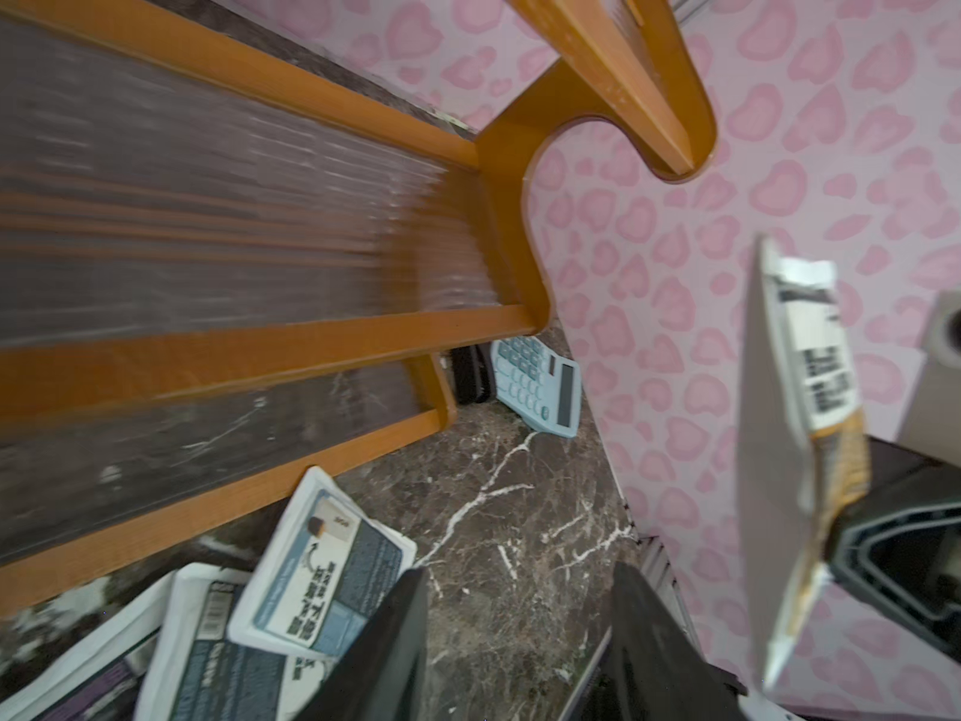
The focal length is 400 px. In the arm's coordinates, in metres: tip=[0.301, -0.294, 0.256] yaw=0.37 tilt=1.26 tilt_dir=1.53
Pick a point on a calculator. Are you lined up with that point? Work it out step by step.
Calculator: pixel (537, 383)
Spot straight below the gripper: (188, 621)
Error right in the image ≈ 0.278 m
Error up in the image ≈ 0.255 m
Image right, in the arm's axes = (cos(yaw), sin(yaw)) = (cos(0.37), sin(0.37)) = (0.932, 0.362)
Image up, in the arm's axes = (-sin(yaw), cos(yaw)) = (-0.362, 0.932)
Move = error right × image right + error up × image up = 0.278 × (0.932, 0.362) + 0.255 × (-0.362, 0.932) = (0.167, 0.338) m
New position = tip + move = (0.301, -0.294) + (0.167, 0.338) = (0.468, 0.044) m
Distance to move = √(0.167² + 0.338²) = 0.377 m
Lined up (within 0.02 m)? 0.377 ≥ 0.02, so no
